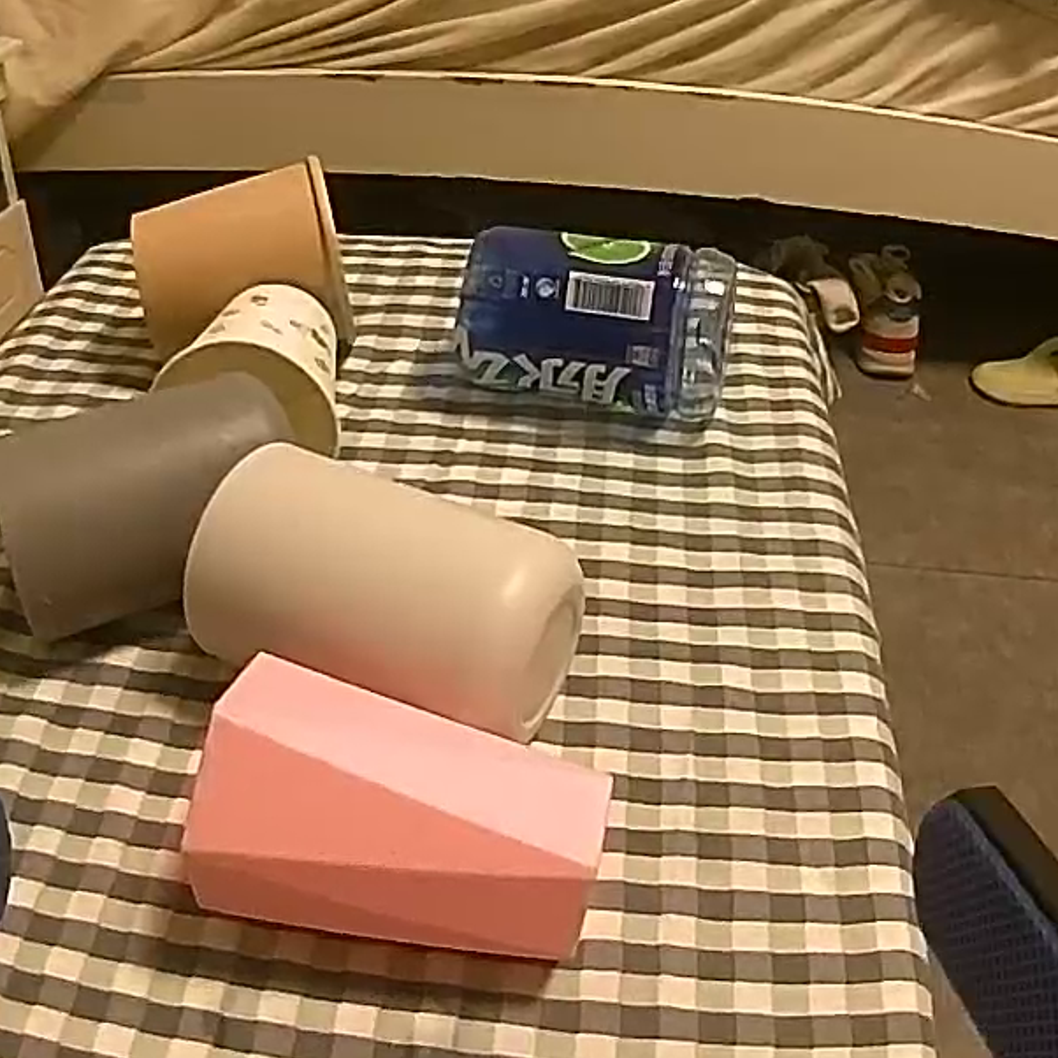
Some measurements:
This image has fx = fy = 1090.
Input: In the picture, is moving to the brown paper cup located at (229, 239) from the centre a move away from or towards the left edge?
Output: towards
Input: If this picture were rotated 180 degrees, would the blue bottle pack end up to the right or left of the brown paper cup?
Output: left
